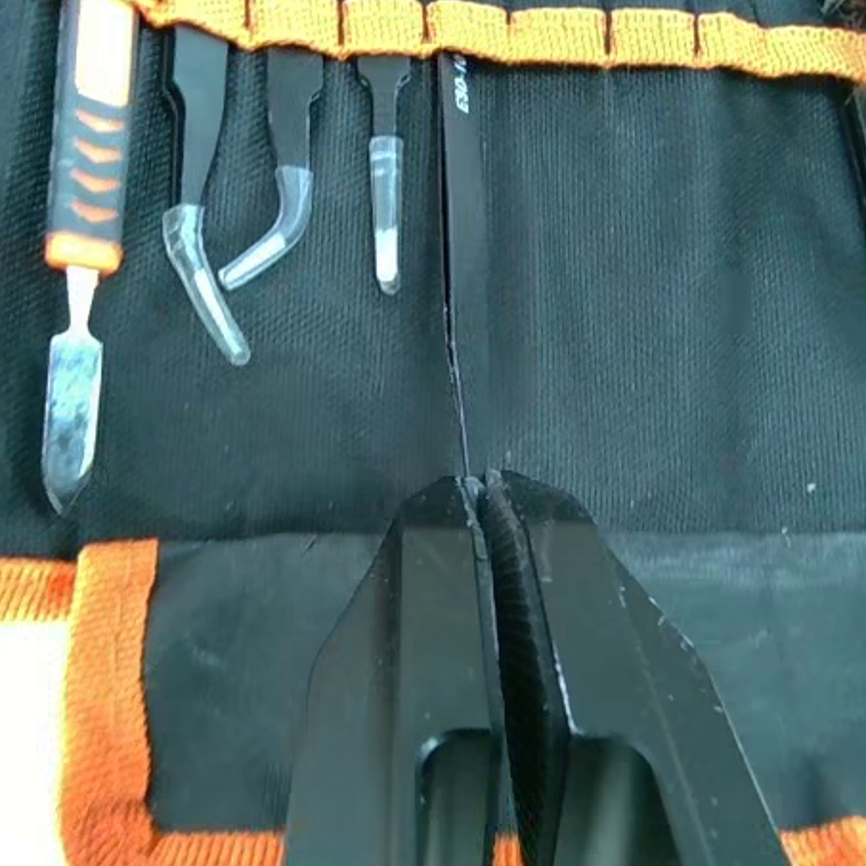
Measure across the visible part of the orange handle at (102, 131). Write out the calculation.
Real size: about 1.1 cm
Edge pixels: (55, 128), (129, 133)
Size in pixels = sqrt((129 - 55)^2 + (133 - 128)^2) = 74 px
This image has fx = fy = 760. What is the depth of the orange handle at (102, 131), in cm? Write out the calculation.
Depth = focal length * real size / size in pixels = 760 * 1.1 / 74 = 11.3 cm
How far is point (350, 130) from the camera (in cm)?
12.5
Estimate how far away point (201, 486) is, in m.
0.12
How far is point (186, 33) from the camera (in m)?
0.12
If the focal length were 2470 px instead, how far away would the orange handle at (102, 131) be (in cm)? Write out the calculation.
Depth = focal length * real size / size in pixels = 2470 * 1.1 / 74 = 36.7 cm
